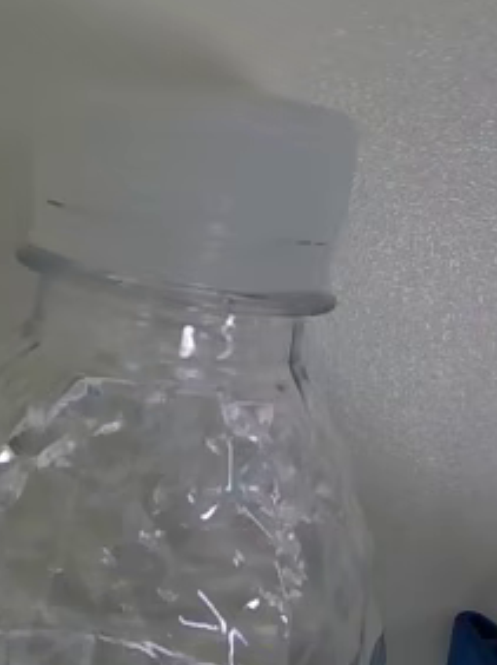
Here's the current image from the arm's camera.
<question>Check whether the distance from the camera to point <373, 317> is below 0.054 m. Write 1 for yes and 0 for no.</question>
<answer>0</answer>
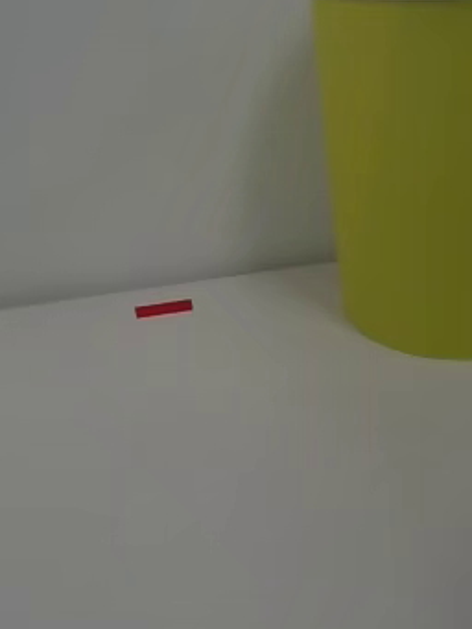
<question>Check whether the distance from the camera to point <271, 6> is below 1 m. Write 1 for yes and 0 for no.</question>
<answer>1</answer>
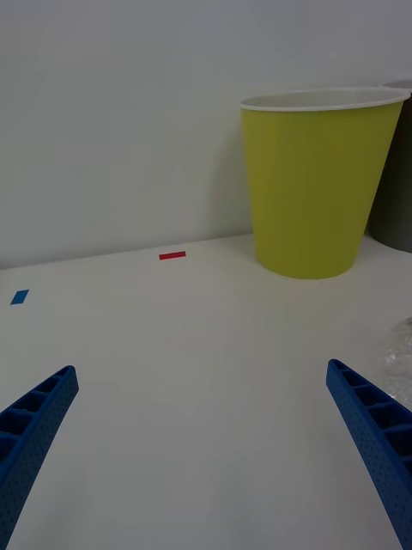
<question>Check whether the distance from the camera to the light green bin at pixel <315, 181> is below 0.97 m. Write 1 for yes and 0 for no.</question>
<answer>1</answer>
